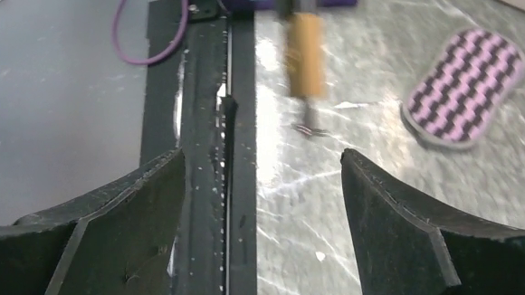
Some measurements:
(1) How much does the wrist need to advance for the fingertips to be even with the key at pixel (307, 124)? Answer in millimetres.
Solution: Something like 191 mm.
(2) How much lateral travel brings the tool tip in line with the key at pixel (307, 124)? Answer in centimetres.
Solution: Roughly 4.3 cm to the right.
